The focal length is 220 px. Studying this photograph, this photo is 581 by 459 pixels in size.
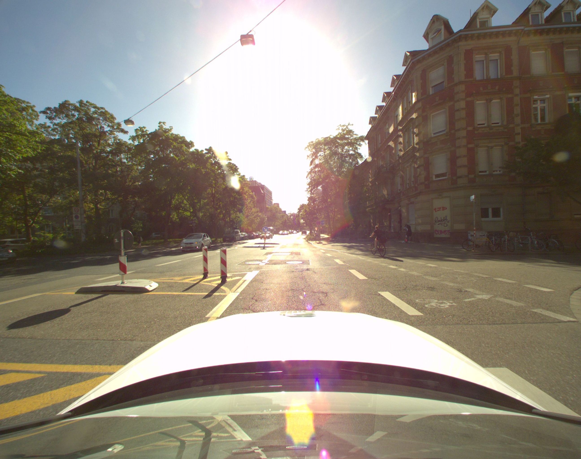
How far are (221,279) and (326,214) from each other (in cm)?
4224

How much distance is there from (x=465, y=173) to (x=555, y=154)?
4.82 meters

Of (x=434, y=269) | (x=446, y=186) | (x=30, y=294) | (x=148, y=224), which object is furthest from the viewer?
(x=148, y=224)

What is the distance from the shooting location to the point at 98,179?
64.5 ft

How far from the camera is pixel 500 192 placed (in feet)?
53.4

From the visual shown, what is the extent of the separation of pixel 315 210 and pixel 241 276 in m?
37.9

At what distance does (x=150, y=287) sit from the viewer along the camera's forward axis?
564cm

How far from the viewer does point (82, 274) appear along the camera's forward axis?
8.41 metres

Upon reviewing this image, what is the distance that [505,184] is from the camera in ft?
52.6

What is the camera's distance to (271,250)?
16465mm

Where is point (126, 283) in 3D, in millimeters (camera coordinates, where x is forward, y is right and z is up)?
(5952, -4585, -1489)

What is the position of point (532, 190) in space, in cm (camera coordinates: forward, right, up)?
(1615, 1770, 279)

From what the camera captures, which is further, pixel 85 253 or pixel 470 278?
pixel 85 253

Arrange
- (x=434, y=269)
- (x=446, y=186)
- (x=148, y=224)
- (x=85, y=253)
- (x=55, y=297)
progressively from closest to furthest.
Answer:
(x=55, y=297)
(x=434, y=269)
(x=446, y=186)
(x=85, y=253)
(x=148, y=224)

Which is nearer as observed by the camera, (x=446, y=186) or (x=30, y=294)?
(x=30, y=294)

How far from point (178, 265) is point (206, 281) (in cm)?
378

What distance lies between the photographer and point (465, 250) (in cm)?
1308

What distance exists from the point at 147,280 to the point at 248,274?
2985 mm

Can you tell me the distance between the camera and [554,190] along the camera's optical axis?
16.0 m

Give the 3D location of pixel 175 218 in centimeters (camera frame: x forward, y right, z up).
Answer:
(3865, -2116, 175)

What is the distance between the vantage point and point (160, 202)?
94.6ft

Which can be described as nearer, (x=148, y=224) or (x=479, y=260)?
(x=479, y=260)

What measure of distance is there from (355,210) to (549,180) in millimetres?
17708
